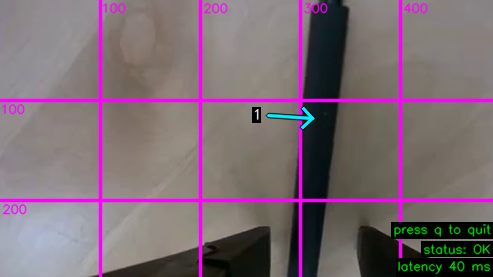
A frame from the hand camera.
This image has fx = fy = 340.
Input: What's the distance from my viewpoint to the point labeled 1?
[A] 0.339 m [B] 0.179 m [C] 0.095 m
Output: C
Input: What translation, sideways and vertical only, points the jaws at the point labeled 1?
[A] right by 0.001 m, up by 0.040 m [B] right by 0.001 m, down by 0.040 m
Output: A
